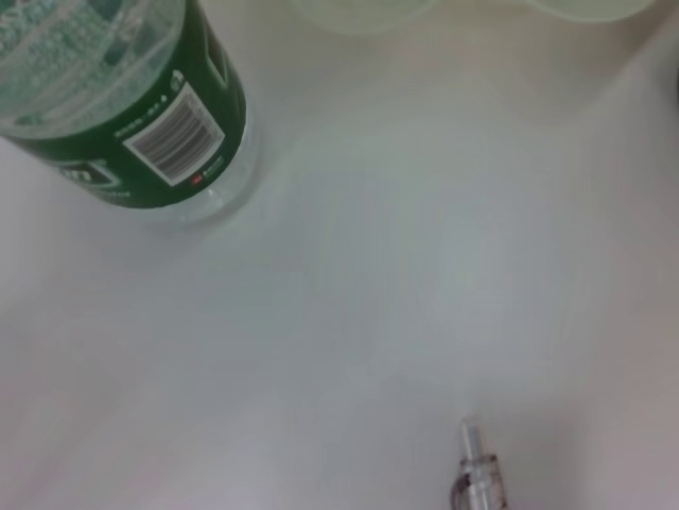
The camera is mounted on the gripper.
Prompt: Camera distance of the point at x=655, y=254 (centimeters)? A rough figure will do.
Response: 20

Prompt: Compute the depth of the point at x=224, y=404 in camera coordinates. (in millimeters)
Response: 202

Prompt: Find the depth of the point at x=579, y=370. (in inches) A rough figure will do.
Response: 8

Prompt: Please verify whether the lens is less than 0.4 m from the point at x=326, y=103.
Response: yes

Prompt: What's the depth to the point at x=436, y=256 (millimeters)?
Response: 207

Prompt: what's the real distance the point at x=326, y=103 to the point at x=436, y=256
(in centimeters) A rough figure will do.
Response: 7

